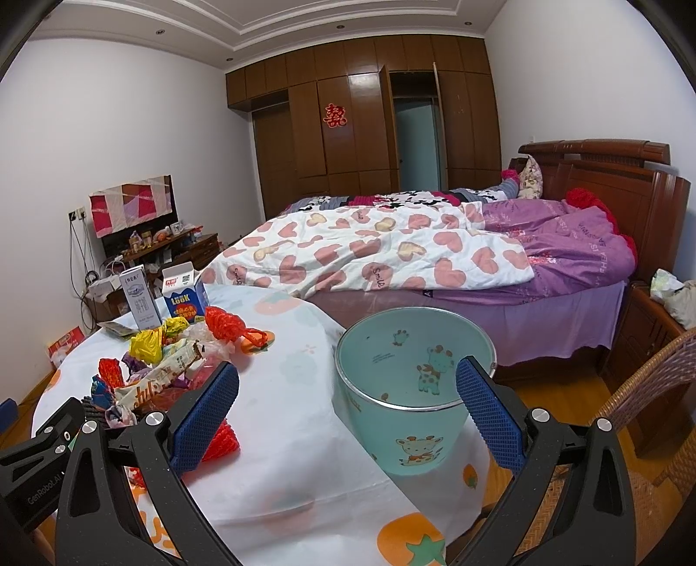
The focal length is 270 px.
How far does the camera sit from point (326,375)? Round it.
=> 30 cm.
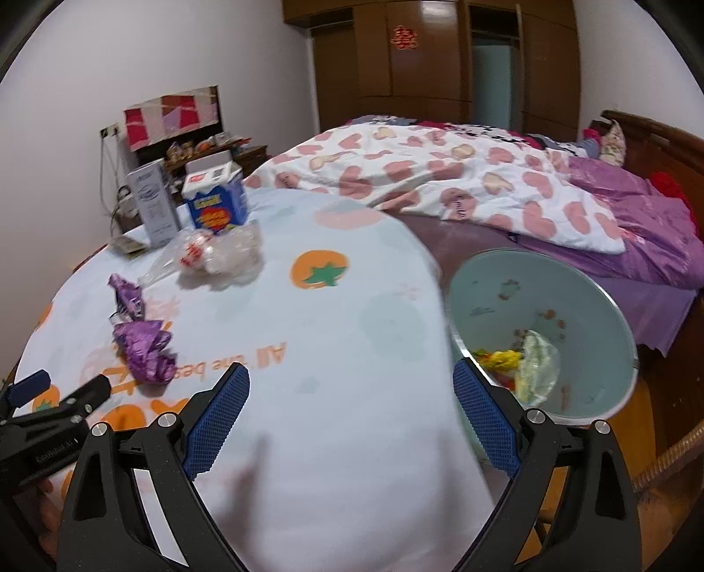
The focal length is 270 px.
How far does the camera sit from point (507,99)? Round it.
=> 256 cm.
